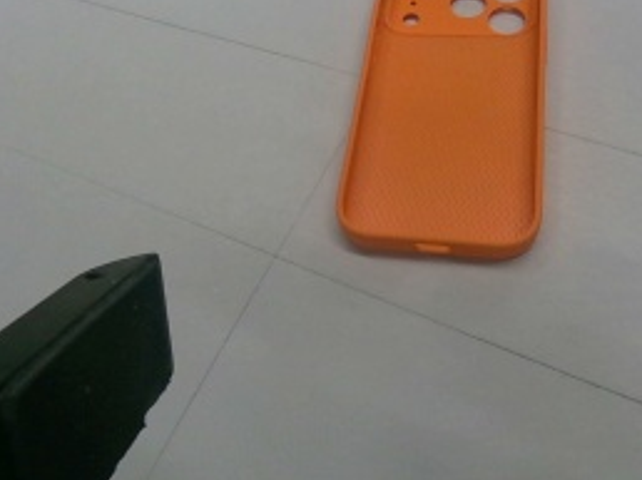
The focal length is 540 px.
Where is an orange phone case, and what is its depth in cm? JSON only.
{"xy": [439, 185], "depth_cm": 21.4}
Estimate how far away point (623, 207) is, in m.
0.202
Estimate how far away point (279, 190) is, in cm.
22.3
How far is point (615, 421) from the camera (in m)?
0.170
